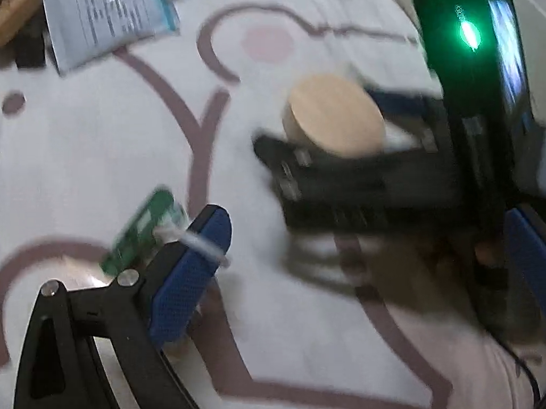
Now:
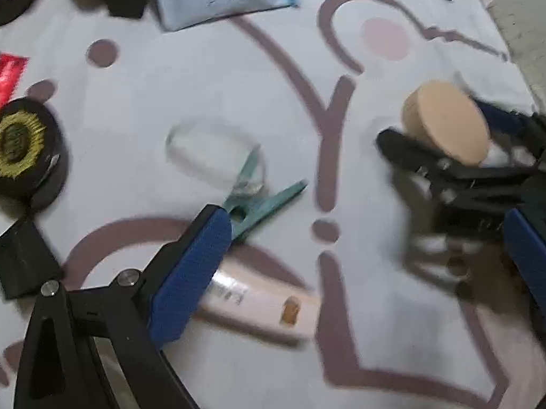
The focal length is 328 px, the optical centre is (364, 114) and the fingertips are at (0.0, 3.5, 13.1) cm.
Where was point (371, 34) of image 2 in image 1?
[251, 43]
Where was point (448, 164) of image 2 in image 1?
[309, 158]
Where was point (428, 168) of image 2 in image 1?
[290, 166]
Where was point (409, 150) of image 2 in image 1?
[275, 150]
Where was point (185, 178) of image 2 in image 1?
[77, 202]
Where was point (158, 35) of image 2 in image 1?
[55, 79]
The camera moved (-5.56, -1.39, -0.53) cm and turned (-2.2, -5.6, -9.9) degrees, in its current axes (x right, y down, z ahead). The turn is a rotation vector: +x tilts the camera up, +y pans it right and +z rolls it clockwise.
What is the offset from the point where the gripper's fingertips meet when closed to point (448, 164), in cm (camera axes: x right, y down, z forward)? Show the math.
In image 1: (309, 158)
Lens distortion: small
With the camera's turn undone = (309, 158) rotated by (2.2, 5.6, 9.9) degrees = (336, 138)
Parallax in x = 336 − 448 = -112 px
Pixels from centre = 336 − 364 = -28 px
Depth = (focal length × move right − pixels from centre × move ahead) / parallax = (328 × (-5.56) − (-28) × (-0.53)) / (-112) = (-1823.68 − 14.84) / (-112) = -1838.52 / (-112) = 16.4 cm
Right of the camera ≈ 4.3 cm
Down from the camera ≈ 2.6 cm
From the fingertips = (right, down, depth) − fingertips = (4.3, 2.6, 16.4) − (0.0, 3.5, 13.1) = (4.3, -0.9, 3.3) cm
Would the fingertips close on that exact spot? no
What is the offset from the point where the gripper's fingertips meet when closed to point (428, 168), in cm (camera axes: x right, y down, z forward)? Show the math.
In image 1: (290, 166)
Lens distortion: small
With the camera's turn undone = (290, 166) rotated by (2.2, 5.6, 9.9) degrees = (317, 142)
Parallax in x = 317 − 428 = -111 px
Pixels from centre = 317 − 364 = -47 px
Depth = (focal length × move right − pixels from centre × move ahead) / parallax = (328 × (-5.56) − (-47) × (-0.53)) / (-111) = (-1823.68 − 24.91) / (-111) = -1848.59 / (-111) = 16.7 cm
Right of the camera = (x − centre x) × depth / focal length = (428 − 364) × 16.7 / 328 = 3.3 cm
Down from the camera = (y − centre y) × depth / focal length = (168 − 114) × 16.7 / 328 = 2.7 cm
From the fingertips = (right, down, depth) − fingertips = (3.3, 2.7, 16.7) − (0.0, 3.5, 13.1) = (3.3, -0.8, 3.6) cm
Would the fingertips close on that exact spot? no
